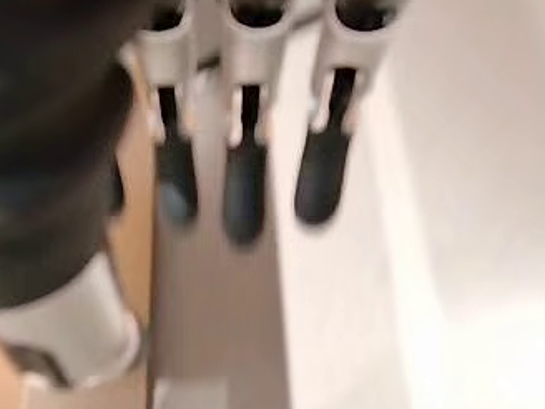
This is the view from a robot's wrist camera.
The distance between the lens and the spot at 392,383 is 0.72 metres.
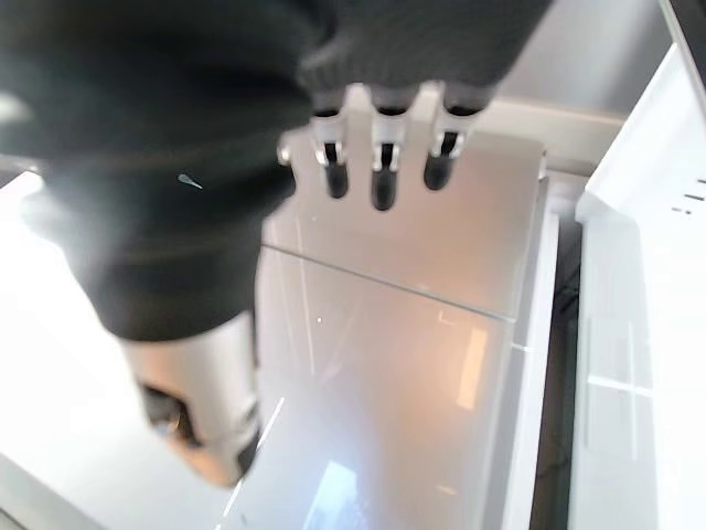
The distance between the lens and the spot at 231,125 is 0.05 metres.
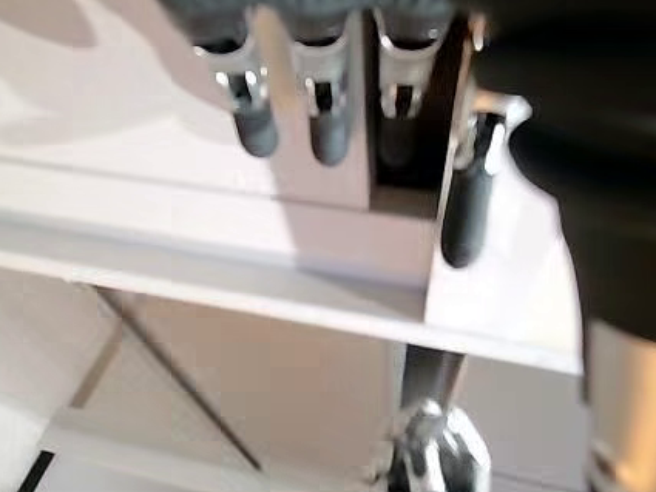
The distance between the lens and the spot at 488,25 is 0.06 metres.
